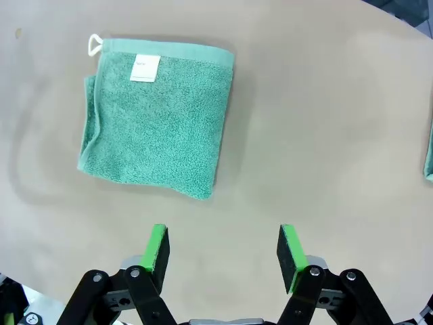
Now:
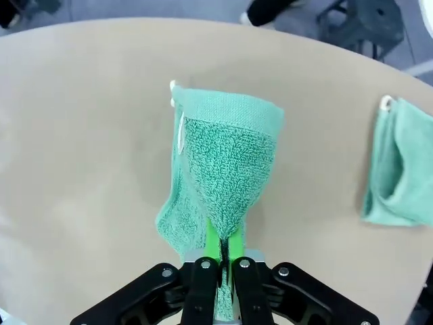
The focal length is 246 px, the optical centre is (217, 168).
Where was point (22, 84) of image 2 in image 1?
[77, 24]
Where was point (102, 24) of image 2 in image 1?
out of view
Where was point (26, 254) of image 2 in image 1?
[78, 227]
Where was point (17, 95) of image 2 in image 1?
[69, 37]
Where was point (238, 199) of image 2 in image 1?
moved
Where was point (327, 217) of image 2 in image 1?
[401, 173]
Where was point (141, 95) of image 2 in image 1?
[243, 41]
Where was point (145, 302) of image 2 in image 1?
on the gripper
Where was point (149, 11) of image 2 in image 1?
out of view
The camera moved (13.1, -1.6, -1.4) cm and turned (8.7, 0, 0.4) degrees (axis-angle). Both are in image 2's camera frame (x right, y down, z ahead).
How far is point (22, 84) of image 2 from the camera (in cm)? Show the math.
Match in image 1: (77, 24)
Lens distortion: too large to triangulate
Estimated depth ~ 30.1 cm
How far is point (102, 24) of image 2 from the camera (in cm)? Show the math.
Match in image 1: out of view, so can't triangulate
Estimated depth ~ 29.4 cm
